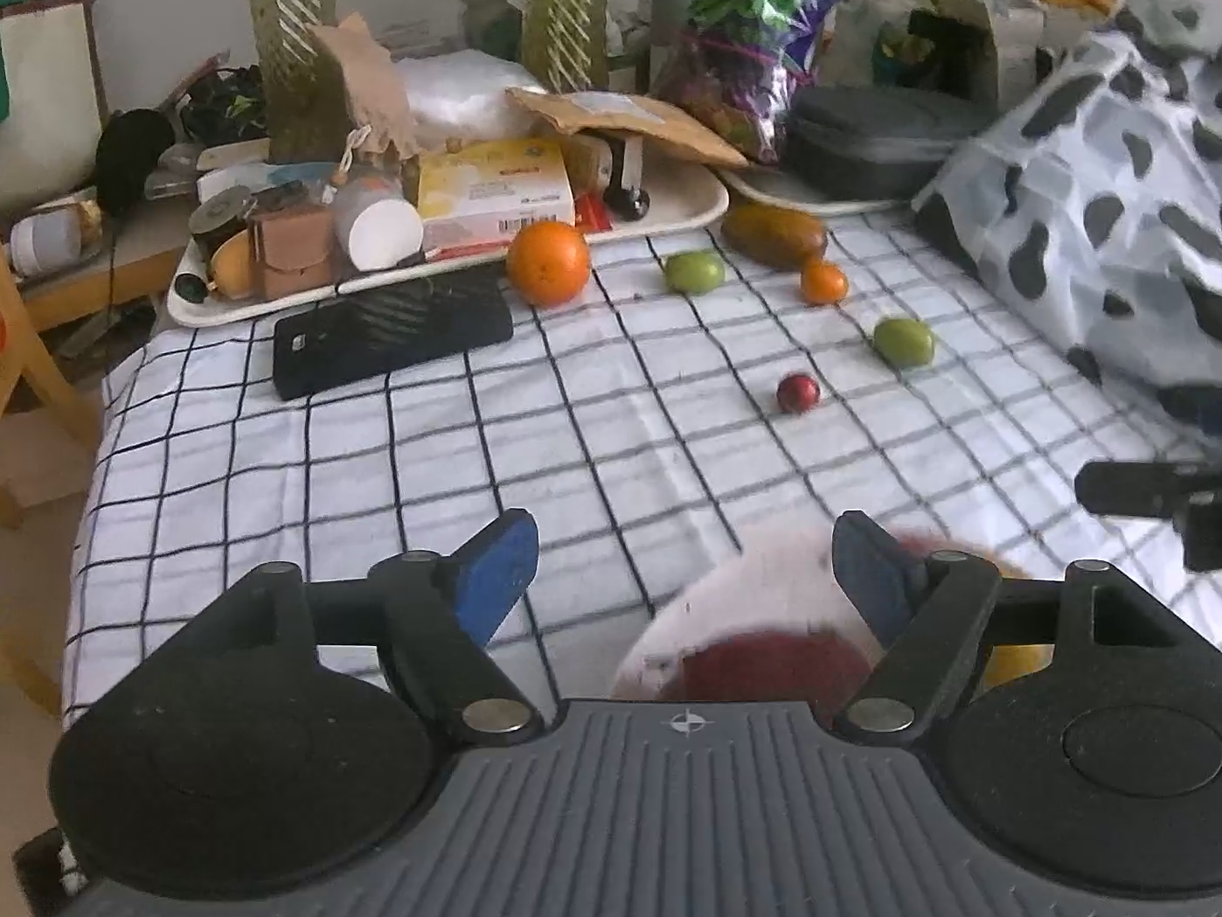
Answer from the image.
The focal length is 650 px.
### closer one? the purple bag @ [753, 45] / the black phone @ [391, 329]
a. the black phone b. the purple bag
a

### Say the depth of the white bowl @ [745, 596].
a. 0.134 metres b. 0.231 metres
b

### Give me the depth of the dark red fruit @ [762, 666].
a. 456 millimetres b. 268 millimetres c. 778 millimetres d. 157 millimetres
d

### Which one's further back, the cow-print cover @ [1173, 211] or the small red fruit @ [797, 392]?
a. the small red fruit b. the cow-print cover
b

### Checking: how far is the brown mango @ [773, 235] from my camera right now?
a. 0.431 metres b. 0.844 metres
a

